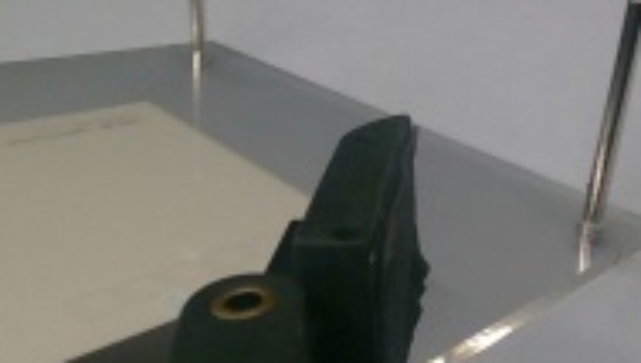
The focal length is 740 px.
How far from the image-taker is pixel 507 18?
317 millimetres

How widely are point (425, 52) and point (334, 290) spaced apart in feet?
0.839

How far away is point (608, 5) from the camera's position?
300 millimetres

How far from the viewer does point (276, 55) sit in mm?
355

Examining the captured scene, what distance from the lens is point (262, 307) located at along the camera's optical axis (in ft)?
0.231

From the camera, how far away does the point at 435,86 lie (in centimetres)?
29.5

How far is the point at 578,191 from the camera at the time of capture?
0.225 meters

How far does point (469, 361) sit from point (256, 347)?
14.0cm

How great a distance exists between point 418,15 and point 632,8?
0.172 metres

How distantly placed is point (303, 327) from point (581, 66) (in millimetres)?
238

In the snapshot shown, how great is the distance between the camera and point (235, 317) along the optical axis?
0.070 metres

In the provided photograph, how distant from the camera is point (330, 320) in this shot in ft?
0.243

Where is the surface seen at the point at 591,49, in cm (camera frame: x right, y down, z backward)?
(10.8, -5.3, -28.0)

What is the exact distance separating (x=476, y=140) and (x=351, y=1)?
14.4 cm

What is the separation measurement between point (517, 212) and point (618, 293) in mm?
39

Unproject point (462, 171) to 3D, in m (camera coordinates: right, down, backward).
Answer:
(0.047, -0.003, -0.241)

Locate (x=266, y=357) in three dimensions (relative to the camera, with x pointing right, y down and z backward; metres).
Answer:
(-0.004, 0.014, -0.064)

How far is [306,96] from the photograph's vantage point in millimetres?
312
